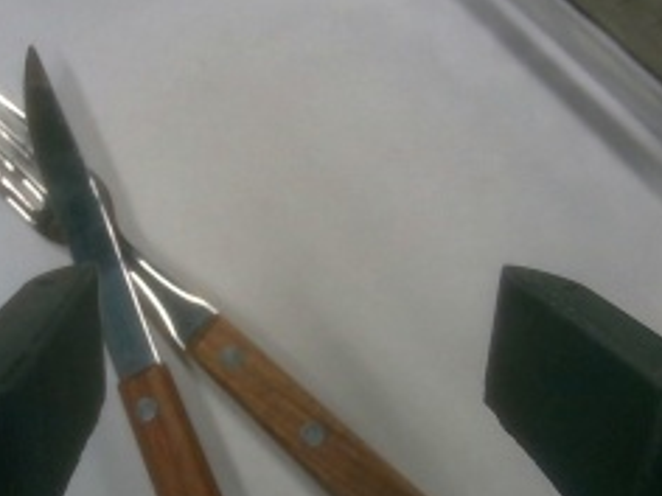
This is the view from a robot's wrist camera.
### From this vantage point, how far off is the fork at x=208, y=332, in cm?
Around 15.0 centimetres.

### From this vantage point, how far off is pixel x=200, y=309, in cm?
Around 15.8 centimetres.

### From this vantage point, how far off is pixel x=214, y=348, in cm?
Around 14.9 centimetres.

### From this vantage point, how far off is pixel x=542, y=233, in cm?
Around 17.4 centimetres.

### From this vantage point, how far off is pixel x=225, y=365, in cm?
Around 14.8 centimetres.

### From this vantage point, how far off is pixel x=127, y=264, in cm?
Around 16.5 centimetres.

